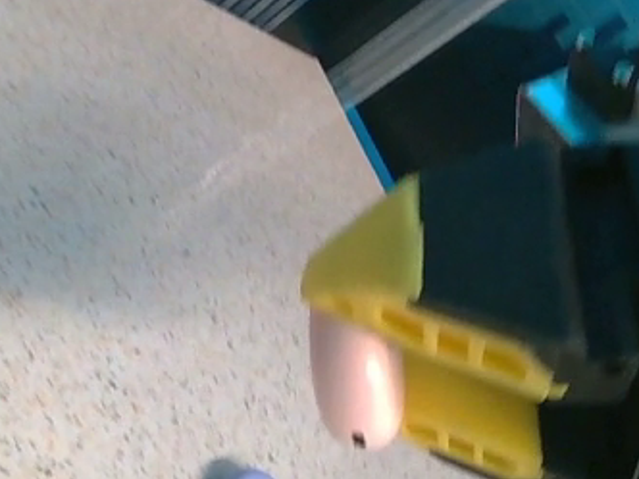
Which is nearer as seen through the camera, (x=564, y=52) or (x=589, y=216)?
(x=589, y=216)

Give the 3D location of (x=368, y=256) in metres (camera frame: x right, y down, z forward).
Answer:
(0.011, 0.004, 0.179)

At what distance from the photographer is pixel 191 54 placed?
60.5cm

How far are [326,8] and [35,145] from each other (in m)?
0.474

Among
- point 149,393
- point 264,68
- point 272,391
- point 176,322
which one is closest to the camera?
point 149,393

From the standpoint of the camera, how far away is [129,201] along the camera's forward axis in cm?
43.7

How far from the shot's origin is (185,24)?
24.78 inches

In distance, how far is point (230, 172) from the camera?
55.6cm

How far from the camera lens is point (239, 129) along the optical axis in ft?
1.989

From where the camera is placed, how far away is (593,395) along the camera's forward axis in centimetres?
16.6

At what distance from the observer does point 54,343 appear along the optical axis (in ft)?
1.100

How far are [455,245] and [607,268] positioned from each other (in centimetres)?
3.3

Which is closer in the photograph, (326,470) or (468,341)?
(468,341)

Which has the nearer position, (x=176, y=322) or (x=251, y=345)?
(x=176, y=322)

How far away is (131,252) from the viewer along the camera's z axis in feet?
1.352

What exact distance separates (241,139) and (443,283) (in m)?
0.454

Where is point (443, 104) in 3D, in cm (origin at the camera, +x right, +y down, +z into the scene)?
(14.5, -15.9, 87.7)

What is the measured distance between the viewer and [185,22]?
63.2cm

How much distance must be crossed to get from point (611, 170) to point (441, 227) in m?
0.047

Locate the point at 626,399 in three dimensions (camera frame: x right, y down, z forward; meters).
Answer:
(0.075, 0.039, 0.188)

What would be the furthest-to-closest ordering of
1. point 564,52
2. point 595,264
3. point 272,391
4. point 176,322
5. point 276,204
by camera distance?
1. point 564,52
2. point 276,204
3. point 272,391
4. point 176,322
5. point 595,264

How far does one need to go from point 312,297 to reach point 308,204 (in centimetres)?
45.6

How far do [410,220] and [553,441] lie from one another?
0.081 metres
